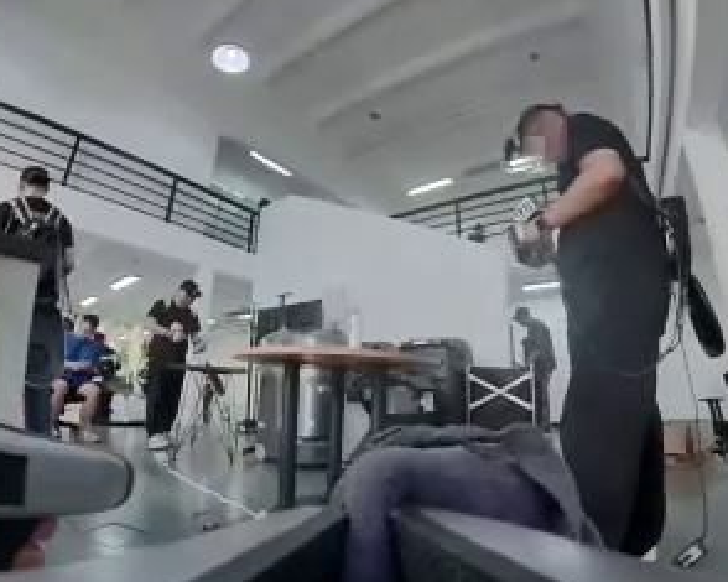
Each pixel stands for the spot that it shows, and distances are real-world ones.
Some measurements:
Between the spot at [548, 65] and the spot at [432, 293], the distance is 455 centimeters.
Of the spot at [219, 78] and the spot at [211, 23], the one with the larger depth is the spot at [219, 78].
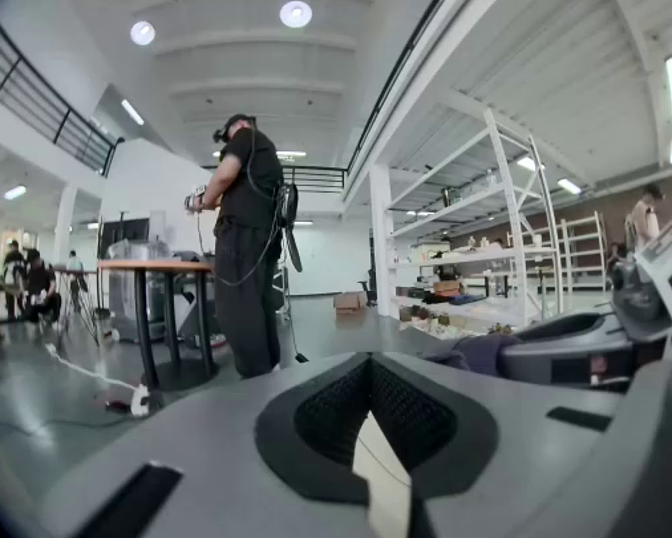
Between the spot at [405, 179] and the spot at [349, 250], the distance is 298 centimeters.
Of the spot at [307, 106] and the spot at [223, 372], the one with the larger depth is the spot at [307, 106].
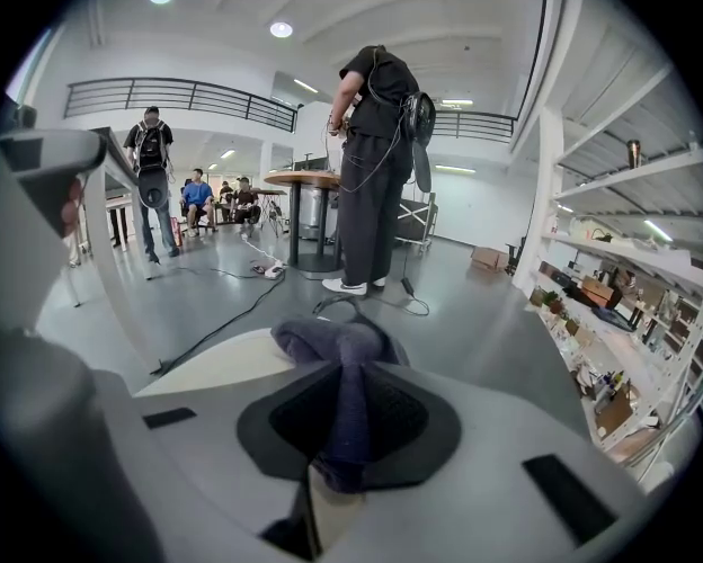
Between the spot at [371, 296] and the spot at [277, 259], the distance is 103 centimeters.
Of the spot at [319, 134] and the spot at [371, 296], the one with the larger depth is the spot at [319, 134].
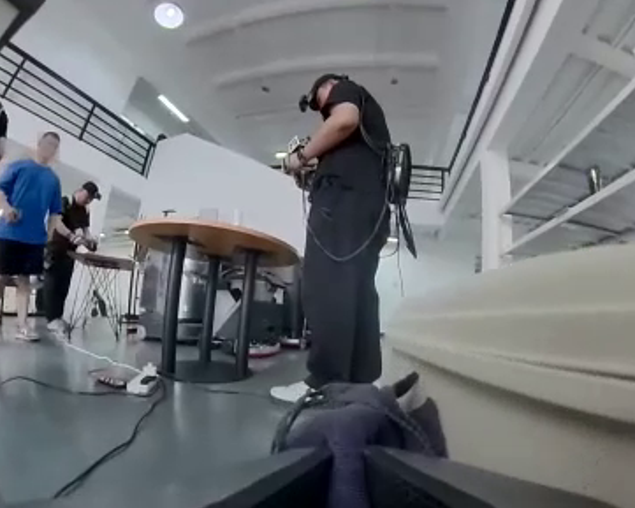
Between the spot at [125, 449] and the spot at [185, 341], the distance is 189 centimeters.
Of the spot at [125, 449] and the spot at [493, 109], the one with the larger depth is the spot at [493, 109].
